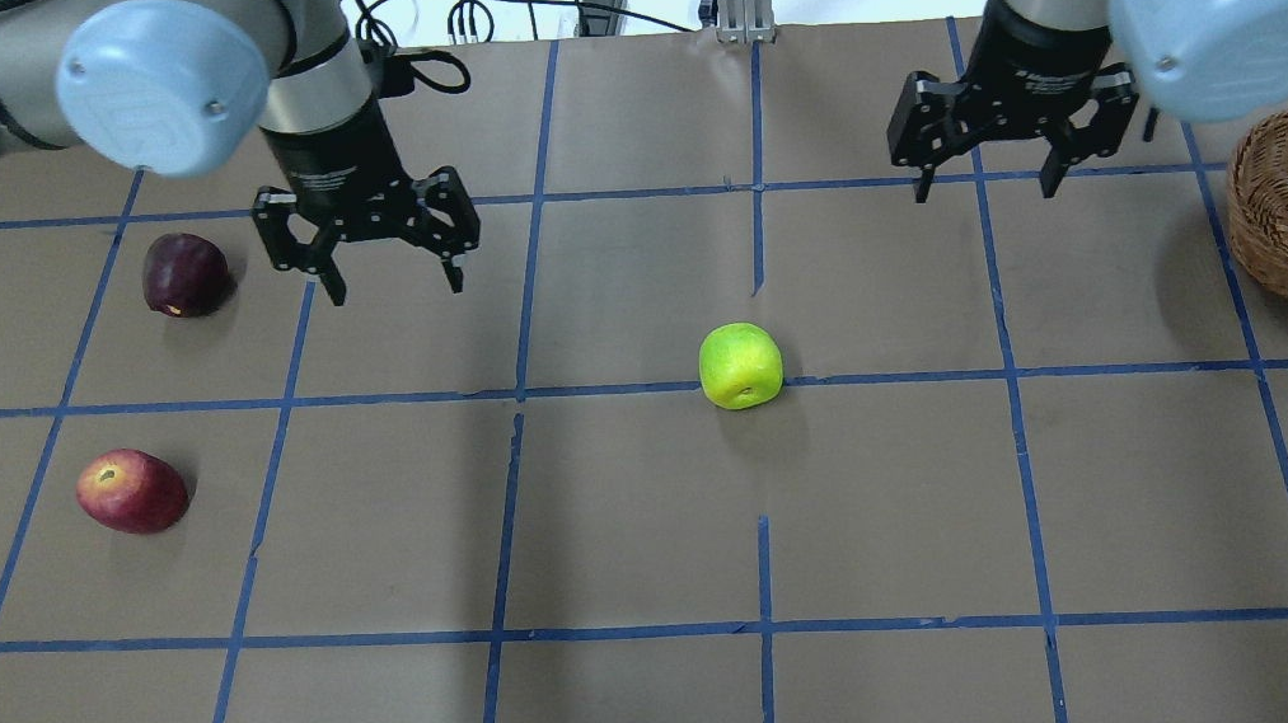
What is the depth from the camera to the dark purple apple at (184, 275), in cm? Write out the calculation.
Real size ~ 8.2 cm
Opposite edges: (184, 235), (184, 315)
Size in pixels = 315 - 235 = 80 px
Focal length ~ 890 px
Distance from the camera = focal length * real size / size in pixels = 890 * 8.2 / 80 = 91.2 cm
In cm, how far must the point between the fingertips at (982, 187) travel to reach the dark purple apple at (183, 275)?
78.7
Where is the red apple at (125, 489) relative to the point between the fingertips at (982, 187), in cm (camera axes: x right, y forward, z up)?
-73.0, 16.1, -23.5
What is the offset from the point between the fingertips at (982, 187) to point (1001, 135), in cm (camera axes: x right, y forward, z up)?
-0.6, -6.8, 1.8
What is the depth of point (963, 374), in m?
0.875
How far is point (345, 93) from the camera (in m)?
0.546
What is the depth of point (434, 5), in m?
1.235
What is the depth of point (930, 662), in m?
0.767
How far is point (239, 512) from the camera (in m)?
0.863
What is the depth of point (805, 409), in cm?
86.9
